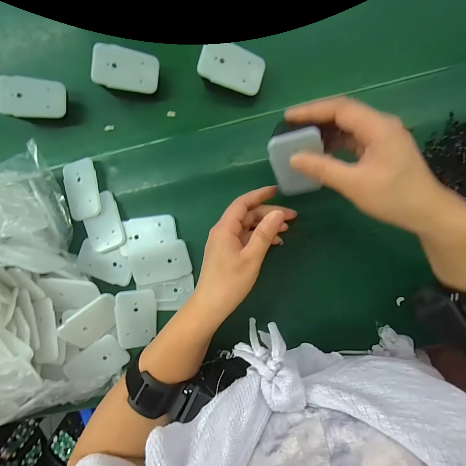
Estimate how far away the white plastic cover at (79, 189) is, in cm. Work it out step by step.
Endpoints: (76, 160), (87, 218)
Physical span: about 6.9 cm
Apparent span = sqrt((87 - 76)^2 + (218 - 160)^2) = 59 px
Focal length: about 270 px
Distance = focal length * physical span / apparent span = 270 * 6.9 / 59 = 31.6 cm
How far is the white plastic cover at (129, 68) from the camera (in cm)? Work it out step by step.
Endpoints: (91, 63), (159, 73)
Physical span: about 7.4 cm
Apparent span = sqrt((159 - 91)^2 + (73 - 63)^2) = 69 px
Distance = focal length * physical span / apparent span = 270 * 7.4 / 69 = 29.0 cm
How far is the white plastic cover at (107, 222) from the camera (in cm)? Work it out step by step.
Endpoints: (100, 193), (117, 248)
Physical span: about 6.8 cm
Apparent span = sqrt((117 - 100)^2 + (248 - 193)^2) = 58 px
Distance = focal length * physical span / apparent span = 270 * 6.8 / 58 = 31.7 cm
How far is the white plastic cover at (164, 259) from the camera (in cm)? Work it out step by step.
Endpoints: (131, 272), (189, 255)
Physical span: about 6.9 cm
Apparent span = sqrt((189 - 131)^2 + (272 - 255)^2) = 60 px
Distance = focal length * physical span / apparent span = 270 * 6.9 / 60 = 31.1 cm
